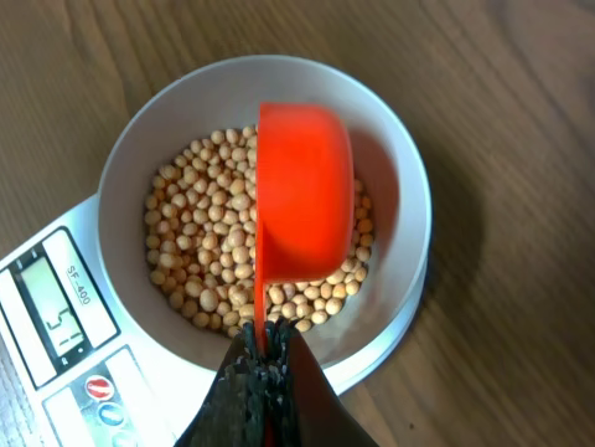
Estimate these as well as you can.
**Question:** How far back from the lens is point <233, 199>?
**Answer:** 18cm.

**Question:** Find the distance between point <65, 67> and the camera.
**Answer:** 25cm.

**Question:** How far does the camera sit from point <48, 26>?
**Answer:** 26cm.

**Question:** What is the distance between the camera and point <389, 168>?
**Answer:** 16cm.

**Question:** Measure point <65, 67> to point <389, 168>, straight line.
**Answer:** 23cm.

